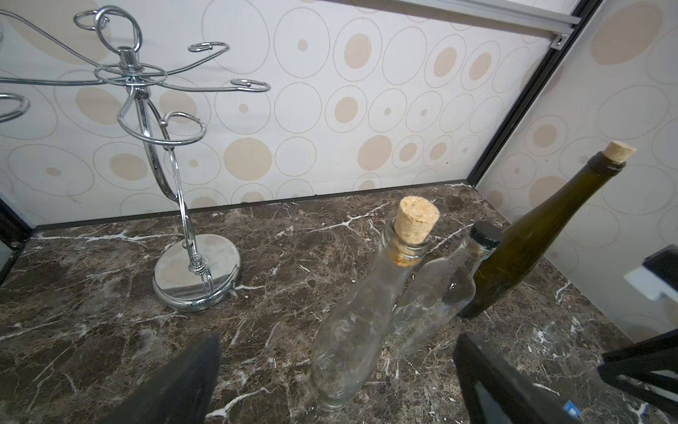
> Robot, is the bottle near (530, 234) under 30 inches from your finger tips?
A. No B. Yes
B
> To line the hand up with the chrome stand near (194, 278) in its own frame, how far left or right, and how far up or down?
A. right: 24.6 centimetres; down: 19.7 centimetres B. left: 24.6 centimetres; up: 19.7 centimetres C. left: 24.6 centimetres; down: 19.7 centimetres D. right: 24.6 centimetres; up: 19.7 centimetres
C
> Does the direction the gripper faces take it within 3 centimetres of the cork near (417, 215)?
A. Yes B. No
B
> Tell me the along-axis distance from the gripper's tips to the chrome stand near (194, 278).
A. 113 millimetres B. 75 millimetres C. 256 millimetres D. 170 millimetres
C
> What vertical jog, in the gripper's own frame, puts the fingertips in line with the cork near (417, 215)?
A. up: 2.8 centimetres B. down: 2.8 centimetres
A
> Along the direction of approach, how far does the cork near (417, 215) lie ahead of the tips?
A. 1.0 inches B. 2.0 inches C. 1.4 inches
B
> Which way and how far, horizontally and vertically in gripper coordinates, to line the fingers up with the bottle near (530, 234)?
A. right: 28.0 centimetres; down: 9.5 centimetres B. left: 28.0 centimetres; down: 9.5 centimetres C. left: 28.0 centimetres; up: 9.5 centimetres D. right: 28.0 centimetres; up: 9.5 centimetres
A
